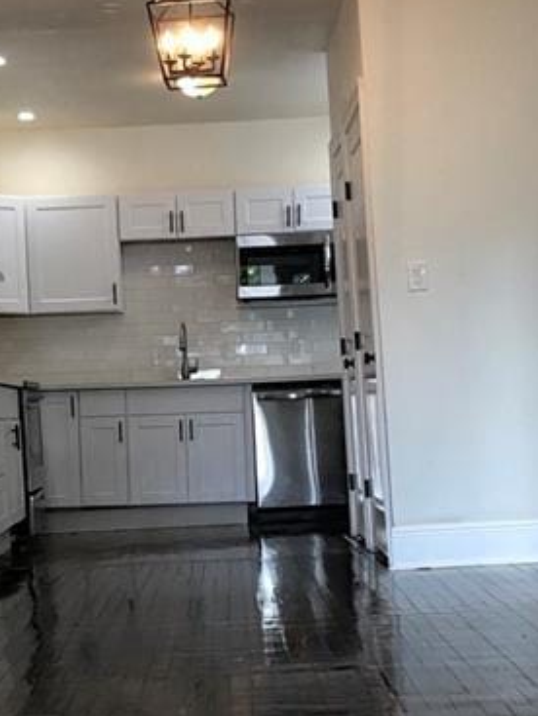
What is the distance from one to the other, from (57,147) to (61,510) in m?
2.60

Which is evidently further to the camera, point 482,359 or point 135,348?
point 135,348

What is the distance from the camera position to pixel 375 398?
549 centimetres

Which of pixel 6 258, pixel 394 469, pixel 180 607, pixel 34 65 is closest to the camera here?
pixel 180 607

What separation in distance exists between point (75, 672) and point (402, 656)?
96 centimetres

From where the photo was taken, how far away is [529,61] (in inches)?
212

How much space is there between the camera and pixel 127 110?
7.99 m

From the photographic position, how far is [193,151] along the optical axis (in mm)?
8536

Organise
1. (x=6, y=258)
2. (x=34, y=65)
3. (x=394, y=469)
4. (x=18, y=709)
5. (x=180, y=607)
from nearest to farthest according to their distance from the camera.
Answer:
1. (x=18, y=709)
2. (x=180, y=607)
3. (x=394, y=469)
4. (x=34, y=65)
5. (x=6, y=258)

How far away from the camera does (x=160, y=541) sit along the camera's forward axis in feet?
22.6

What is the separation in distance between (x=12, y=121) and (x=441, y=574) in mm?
4703

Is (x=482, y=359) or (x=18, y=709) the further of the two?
(x=482, y=359)

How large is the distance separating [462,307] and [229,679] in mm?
2516

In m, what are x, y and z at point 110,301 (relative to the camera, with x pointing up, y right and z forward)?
(0.39, -1.10, 8.28)

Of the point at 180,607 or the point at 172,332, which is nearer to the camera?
the point at 180,607

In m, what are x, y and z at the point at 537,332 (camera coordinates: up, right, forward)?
(0.10, 1.15, 5.30)

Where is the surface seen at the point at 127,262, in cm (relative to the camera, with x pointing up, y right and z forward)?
(68, -101, 854)

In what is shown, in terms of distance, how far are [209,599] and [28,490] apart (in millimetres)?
2702

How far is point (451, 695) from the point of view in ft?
9.81

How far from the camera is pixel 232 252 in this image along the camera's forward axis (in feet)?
28.3

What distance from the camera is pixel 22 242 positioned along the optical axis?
26.8ft

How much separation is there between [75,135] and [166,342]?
1.58 meters

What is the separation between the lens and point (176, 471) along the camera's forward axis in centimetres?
768
